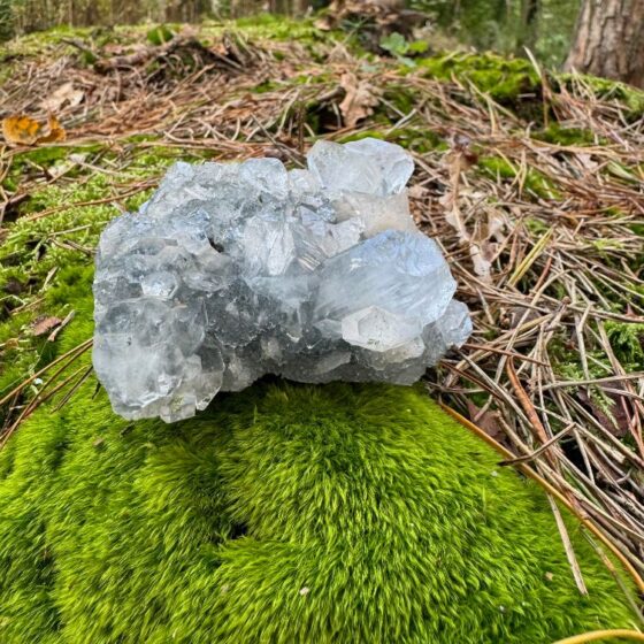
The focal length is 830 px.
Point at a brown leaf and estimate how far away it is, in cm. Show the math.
Pixel: (357, 99)
Opposite edges: (353, 74), (357, 123)
Size in pixels = √((357 − 353)² + (123 − 74)²) = 49 px
Real size ≈ 4.2 cm
Distance = focal length × real size / size in pixels = 830 × 4.2 / 49 = 71.1 cm
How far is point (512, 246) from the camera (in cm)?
55.6
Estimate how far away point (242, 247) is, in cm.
43.2
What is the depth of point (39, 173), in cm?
63.4
